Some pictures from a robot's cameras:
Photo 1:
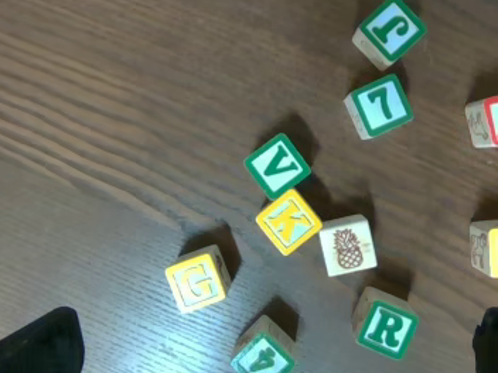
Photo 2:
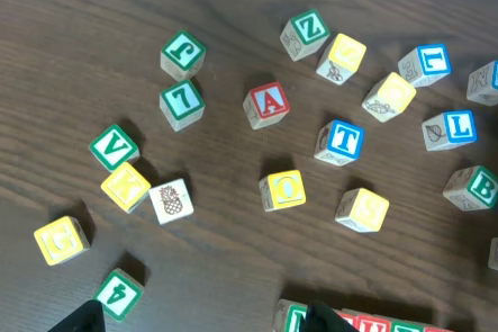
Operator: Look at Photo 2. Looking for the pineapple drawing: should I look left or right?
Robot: left
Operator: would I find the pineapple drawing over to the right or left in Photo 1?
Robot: right
